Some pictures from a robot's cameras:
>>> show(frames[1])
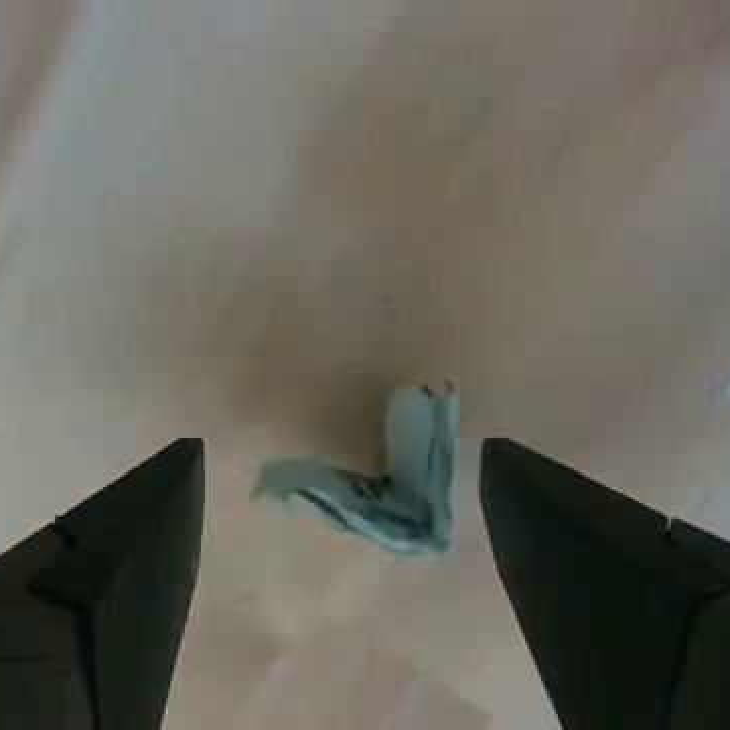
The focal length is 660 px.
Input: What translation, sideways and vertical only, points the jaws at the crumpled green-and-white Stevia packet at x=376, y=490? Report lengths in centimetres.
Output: right by 0.3 cm / down by 0.3 cm
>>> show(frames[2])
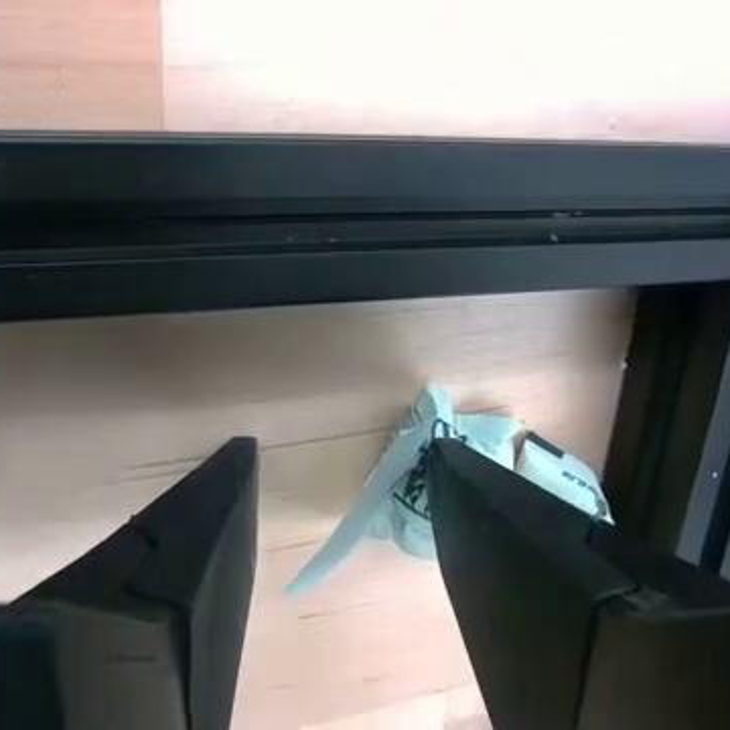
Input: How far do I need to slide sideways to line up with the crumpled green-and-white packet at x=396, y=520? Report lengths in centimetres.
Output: right by 0.9 cm
